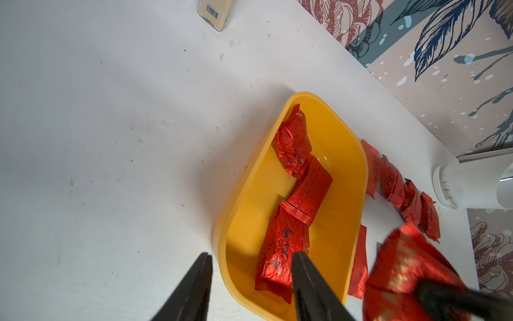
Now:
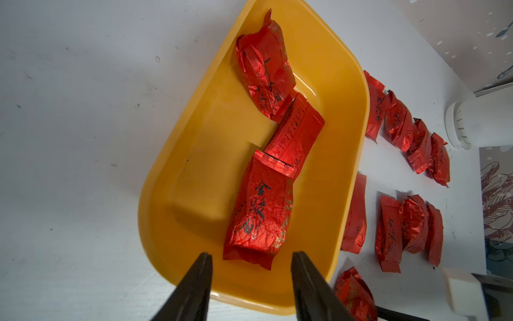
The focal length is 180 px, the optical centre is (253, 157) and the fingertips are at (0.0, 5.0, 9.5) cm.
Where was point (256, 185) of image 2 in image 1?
[282, 229]
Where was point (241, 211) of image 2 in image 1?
[270, 249]
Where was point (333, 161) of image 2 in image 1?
[340, 213]
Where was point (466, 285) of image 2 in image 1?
out of view
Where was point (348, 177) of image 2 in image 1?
[353, 227]
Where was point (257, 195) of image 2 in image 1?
[283, 238]
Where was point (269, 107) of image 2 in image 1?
[292, 168]
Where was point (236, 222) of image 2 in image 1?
[267, 259]
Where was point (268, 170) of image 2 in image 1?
[291, 217]
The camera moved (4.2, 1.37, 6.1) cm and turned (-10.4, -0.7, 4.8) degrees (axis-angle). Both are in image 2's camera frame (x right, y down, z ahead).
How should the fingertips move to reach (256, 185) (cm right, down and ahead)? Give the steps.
Match in image 1: (282, 229)
Lens distortion: small
With the camera's turn undone = (282, 229) rotated by (10.4, 0.7, -4.8) degrees = (287, 191)
Disparity in x = 287 - 256 = 31 px
Pixels from centre = 287 - 253 = 34 px
Depth = (focal length * move right - pixels from centre * move ahead) / disparity = (180 * 4.2 - 34 * 6.1) / 31 = (756 - 207.4) / 31 = 548.6 / 31 = 17.7 cm
Right of the camera ~ 0.2 cm
Down from the camera ~ 2.6 cm
Offset = (right, down, depth) - fingertips = (0.2, 2.6, 17.7) - (0.0, 5.0, 9.5) = (0.2, -2.4, 8.2) cm
Between the fingers? no
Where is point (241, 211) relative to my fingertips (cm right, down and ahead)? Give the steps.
Match in image 1: (270, 249)
Lens distortion: small
With the camera's turn undone = (270, 249) rotated by (10.4, 0.7, -4.8) degrees = (277, 209)
Disparity in x = 277 - 241 = 36 px
Pixels from centre = 277 - 253 = 24 px
Depth = (focal length * move right - pixels from centre * move ahead) / disparity = (180 * 4.2 - 24 * 6.1) / 36 = (756 - 146.4) / 36 = 609.6 / 36 = 16.9 cm
Right of the camera ~ -1.2 cm
Down from the camera ~ 4.8 cm
Offset = (right, down, depth) - fingertips = (-1.2, 4.8, 16.9) - (0.0, 5.0, 9.5) = (-1.2, -0.2, 7.4) cm
Between the fingers? no
